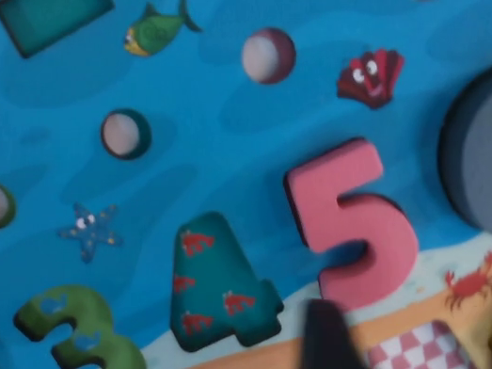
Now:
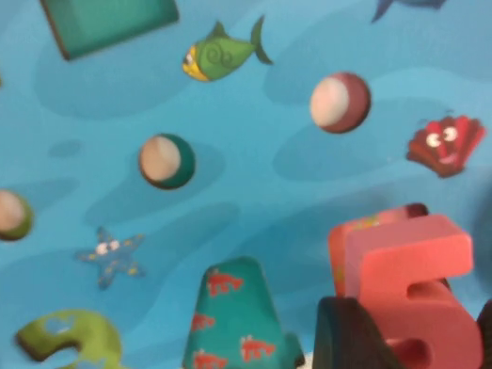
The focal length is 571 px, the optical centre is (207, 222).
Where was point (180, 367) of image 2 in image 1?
[168, 329]
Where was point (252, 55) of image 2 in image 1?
[183, 26]
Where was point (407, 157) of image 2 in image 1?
[339, 96]
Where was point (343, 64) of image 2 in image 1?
[264, 21]
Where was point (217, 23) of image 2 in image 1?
[147, 3]
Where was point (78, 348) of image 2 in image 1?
[73, 324]
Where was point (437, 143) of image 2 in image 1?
[363, 78]
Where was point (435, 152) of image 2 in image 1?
[362, 87]
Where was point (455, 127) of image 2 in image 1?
[376, 61]
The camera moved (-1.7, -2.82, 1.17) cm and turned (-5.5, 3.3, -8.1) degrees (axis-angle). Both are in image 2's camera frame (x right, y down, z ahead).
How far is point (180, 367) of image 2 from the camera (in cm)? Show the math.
In image 1: (168, 329)
Lens distortion: small
With the camera's turn undone = (168, 329) rotated by (5.5, -3.3, 8.1) degrees = (125, 265)
Parallax in y = 265 − 367 = -102 px
Pixels from centre = 265 − 222 = 43 px
Depth = (focal length × move down − pixels from centre × move ahead) ÷ parallax = (571 × (-2.82) − 43 × 1.17) ÷ (-102) = (-1610.22 − 50.31) ÷ (-102) = -1660.53 ÷ (-102) = 16.3 cm
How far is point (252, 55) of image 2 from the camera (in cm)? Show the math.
In image 1: (183, 26)
Lens distortion: small
With the camera's turn undone = (183, 26) rotated by (5.5, -3.3, 8.1) degrees = (182, -42)
Parallax in y = -42 − 55 = -97 px
Pixels from centre = -42 − 222 = -264 px
Depth = (focal length × move down − pixels from centre × move ahead) ÷ parallax = (571 × (-2.82) − (-264) × 1.17) ÷ (-97) = (-1610.22 − (-308.88)) ÷ (-97) = -1301.34 ÷ (-97) = 13.4 cm
